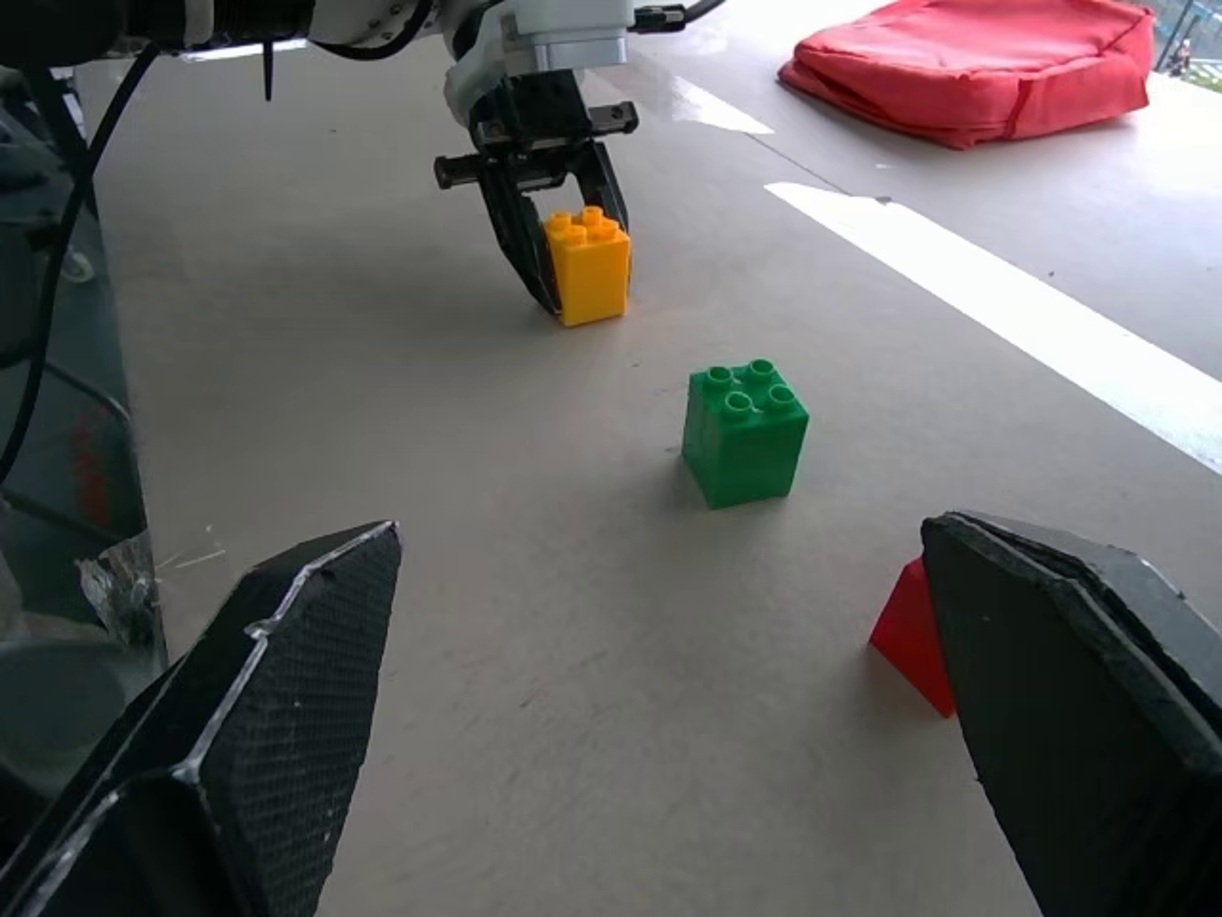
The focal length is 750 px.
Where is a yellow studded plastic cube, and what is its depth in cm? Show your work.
Pixel: (592, 247)
Edge pixels: (584, 211), (602, 317)
Size in pixels = √((602 - 584)² + (317 - 211)²) = 108 px
True size ≈ 4.6 cm
Depth = focal length × true size / size in pixels = 750 × 4.6 / 108 = 31.9 cm
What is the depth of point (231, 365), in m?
0.318
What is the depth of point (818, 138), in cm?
49.8
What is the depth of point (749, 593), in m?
0.238
